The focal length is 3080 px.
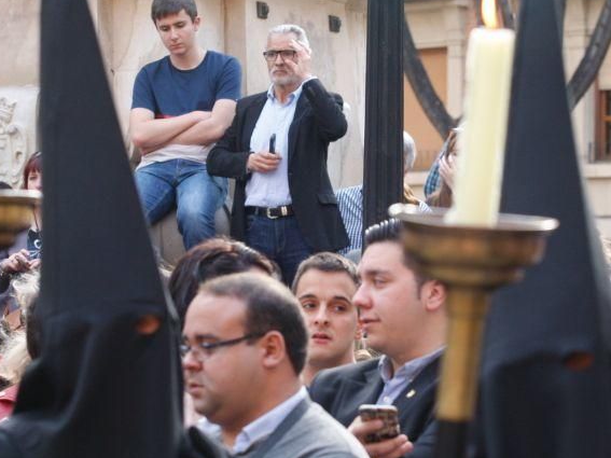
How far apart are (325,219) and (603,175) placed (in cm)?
4013

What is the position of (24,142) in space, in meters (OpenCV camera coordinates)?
(-1.23, -0.38, 13.46)

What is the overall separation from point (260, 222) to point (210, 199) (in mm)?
293

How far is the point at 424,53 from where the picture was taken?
55.4 m

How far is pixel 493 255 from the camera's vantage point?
309cm

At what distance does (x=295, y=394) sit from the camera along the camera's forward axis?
6738 mm

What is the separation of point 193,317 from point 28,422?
1753 millimetres

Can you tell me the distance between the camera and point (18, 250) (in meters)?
12.6

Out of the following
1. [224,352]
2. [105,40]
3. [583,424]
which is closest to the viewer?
[583,424]

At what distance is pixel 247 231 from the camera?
484 inches

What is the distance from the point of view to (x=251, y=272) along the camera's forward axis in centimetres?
776

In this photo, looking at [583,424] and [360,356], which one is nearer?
[583,424]

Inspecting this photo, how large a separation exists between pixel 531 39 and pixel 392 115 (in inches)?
272

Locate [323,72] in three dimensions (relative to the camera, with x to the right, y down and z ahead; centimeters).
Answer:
(9, -74, 1459)

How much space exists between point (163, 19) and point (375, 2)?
1.17 metres

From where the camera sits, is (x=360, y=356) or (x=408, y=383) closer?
(x=408, y=383)

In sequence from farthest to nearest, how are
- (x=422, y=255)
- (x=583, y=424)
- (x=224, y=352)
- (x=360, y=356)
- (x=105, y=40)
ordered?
(x=105, y=40), (x=360, y=356), (x=224, y=352), (x=583, y=424), (x=422, y=255)

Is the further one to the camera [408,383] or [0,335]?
[0,335]

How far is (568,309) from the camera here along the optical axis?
4198 millimetres

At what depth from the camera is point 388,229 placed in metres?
8.35

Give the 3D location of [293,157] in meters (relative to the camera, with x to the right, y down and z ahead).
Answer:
(-0.05, -0.28, 12.03)

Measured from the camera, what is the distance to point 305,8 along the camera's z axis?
1431cm

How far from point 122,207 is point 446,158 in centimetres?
756
